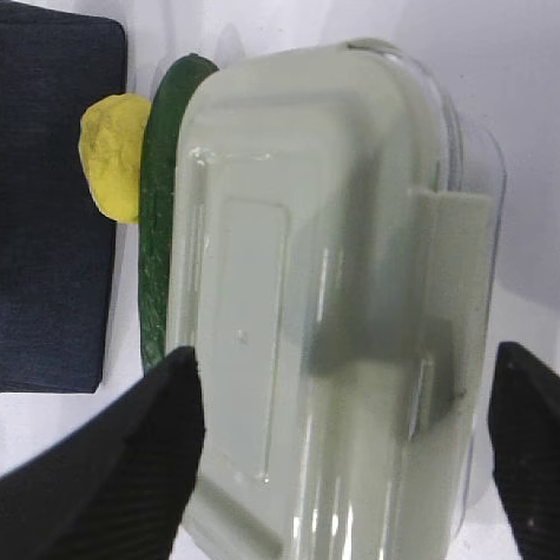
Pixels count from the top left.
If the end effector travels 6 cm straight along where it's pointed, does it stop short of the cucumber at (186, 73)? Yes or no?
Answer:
Yes
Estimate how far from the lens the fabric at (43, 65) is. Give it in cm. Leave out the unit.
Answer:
30.5
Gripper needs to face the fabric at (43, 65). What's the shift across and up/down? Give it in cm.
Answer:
left 15.2; up 4.0
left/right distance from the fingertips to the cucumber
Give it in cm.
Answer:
left 6.1
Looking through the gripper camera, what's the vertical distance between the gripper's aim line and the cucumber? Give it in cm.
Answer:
up 4.5
